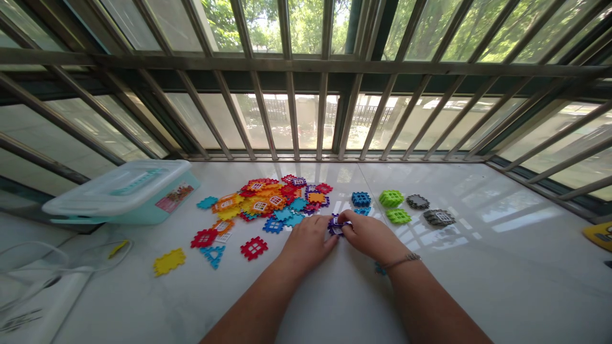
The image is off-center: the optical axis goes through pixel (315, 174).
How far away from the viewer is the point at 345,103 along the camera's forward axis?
0.534 metres

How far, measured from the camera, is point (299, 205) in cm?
45.4

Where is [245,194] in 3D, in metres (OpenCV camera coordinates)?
(-0.223, 0.085, 0.472)

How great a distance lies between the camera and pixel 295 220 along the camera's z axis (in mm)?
422

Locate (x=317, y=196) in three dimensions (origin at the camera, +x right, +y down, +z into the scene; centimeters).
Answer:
(0.8, 9.1, 46.9)

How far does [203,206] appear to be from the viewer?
45.5 cm

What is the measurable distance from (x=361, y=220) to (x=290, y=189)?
27.9 centimetres

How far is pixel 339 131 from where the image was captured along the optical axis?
0.617m

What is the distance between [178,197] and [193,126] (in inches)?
72.93

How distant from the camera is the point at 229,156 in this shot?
2.142 feet

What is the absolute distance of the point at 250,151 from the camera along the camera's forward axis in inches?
25.06

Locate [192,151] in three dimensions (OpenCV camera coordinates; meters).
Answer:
(-0.566, -0.142, 0.679)

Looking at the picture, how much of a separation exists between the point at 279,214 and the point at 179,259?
24.8 cm

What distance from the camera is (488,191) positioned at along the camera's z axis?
0.703 m

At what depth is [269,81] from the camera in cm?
48.0
